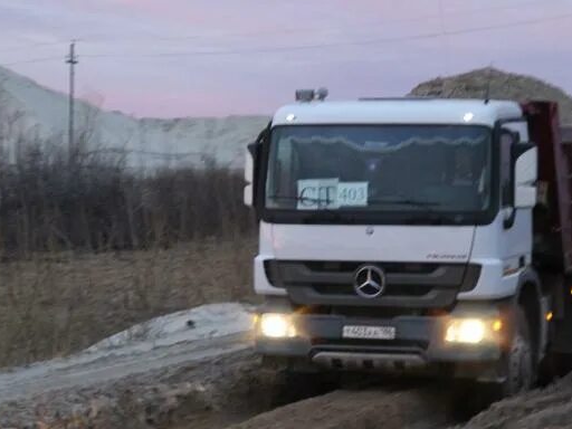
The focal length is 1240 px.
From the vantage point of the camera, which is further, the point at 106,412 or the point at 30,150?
the point at 30,150

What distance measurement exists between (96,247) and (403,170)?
76.3 feet

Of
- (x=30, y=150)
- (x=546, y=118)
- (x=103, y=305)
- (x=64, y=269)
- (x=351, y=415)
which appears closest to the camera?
(x=351, y=415)

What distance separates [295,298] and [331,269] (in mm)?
435

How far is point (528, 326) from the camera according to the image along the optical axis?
12.1 m

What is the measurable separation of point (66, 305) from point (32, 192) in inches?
524

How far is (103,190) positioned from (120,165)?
1368 millimetres

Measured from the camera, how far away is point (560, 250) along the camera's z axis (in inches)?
500

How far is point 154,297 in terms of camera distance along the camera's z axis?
869 inches

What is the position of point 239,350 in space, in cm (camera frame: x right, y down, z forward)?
(-55, 160, 1459)

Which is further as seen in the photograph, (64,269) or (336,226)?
(64,269)

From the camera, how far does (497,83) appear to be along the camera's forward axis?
16.4 metres

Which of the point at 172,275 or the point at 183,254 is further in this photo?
the point at 183,254

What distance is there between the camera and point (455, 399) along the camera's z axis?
39.3ft

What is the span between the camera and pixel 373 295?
10.8 metres

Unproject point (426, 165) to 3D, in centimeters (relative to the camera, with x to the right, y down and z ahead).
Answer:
(123, -43, 1096)

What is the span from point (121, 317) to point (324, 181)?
31.8ft

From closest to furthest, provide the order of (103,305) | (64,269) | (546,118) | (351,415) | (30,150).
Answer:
(351,415) < (546,118) < (103,305) < (64,269) < (30,150)

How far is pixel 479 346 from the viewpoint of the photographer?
10724 millimetres

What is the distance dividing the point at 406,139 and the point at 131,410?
341 centimetres

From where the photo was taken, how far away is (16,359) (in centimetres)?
1618

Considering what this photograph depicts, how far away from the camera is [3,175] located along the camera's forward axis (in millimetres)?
32974

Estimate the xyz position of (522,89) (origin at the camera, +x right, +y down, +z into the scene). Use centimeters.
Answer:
(319, -168, 1682)
